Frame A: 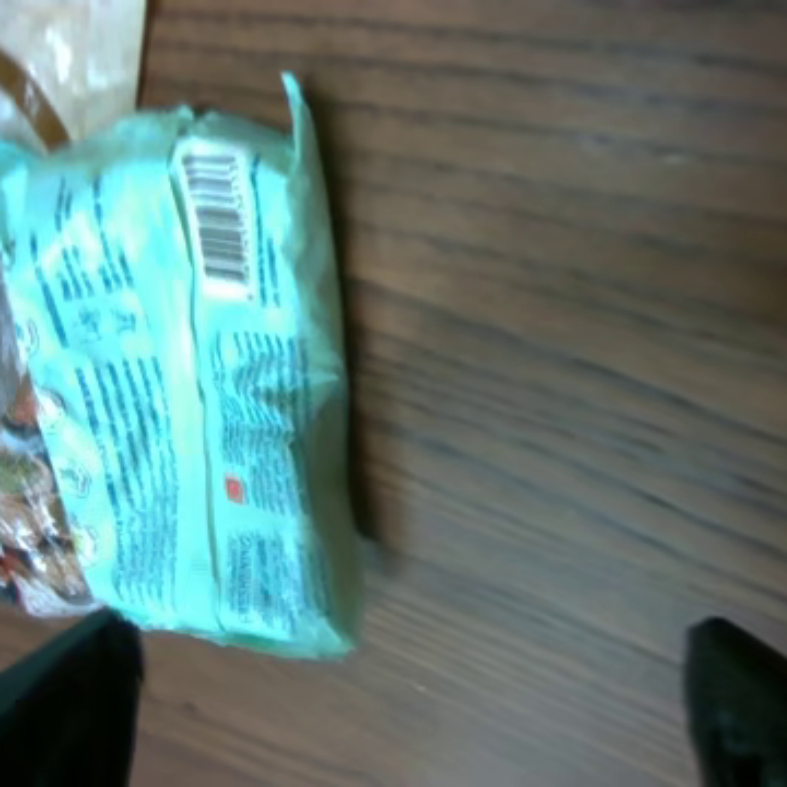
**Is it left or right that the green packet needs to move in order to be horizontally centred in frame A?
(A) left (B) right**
B

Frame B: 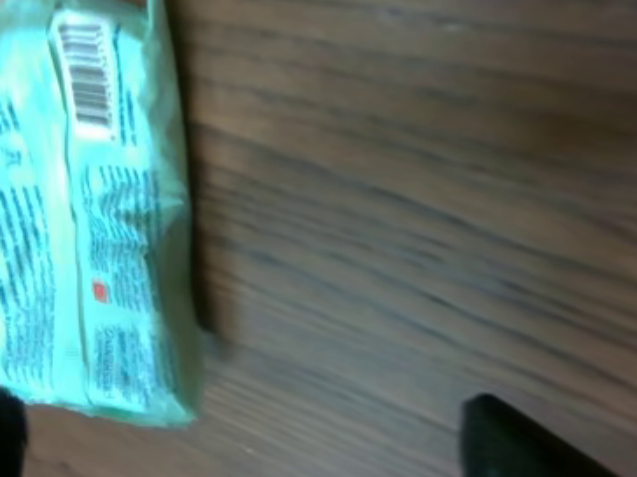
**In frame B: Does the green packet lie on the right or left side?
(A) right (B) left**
B

